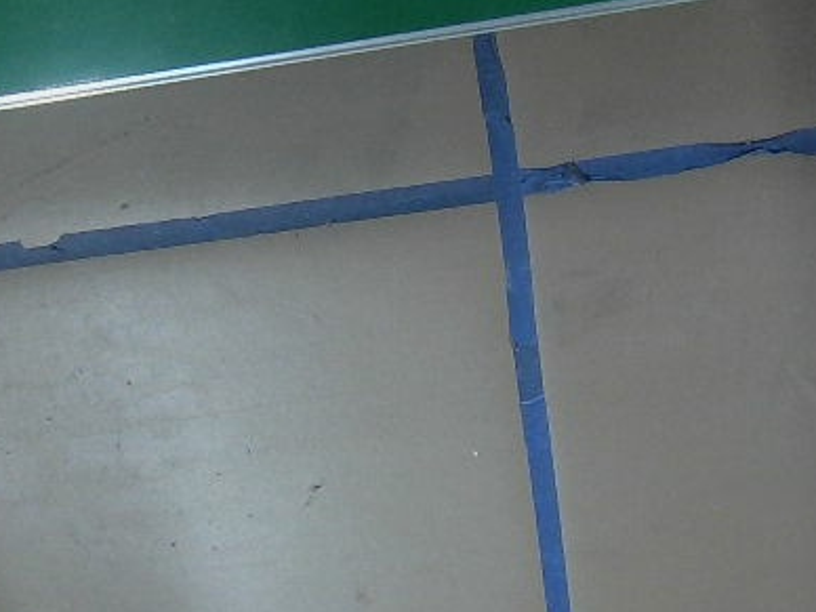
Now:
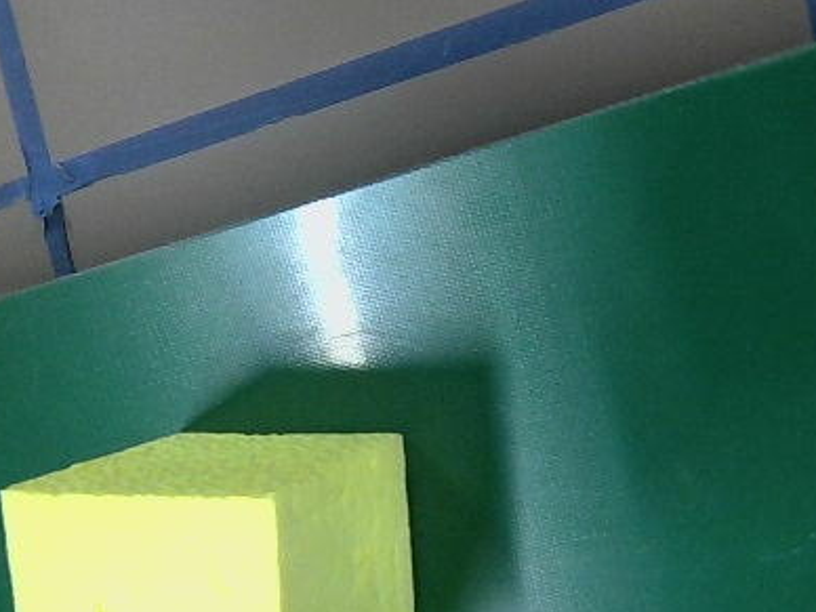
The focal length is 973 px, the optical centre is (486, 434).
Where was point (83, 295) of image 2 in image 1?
out of view
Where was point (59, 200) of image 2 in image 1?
out of view
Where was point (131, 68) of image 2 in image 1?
out of view
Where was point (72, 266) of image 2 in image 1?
out of view
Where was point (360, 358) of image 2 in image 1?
out of view
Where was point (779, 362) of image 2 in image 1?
out of view
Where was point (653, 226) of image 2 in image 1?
out of view
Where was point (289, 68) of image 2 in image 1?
out of view
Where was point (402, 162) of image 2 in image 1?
out of view
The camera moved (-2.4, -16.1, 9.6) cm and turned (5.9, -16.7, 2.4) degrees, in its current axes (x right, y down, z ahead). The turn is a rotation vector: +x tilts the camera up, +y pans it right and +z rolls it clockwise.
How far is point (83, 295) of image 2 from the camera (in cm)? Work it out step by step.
Same point in image 1: out of view, so can't triangulate
Depth ≈ 23.7 cm
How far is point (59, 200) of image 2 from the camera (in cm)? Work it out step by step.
Same point in image 1: out of view, so can't triangulate
Depth ≈ 31.5 cm
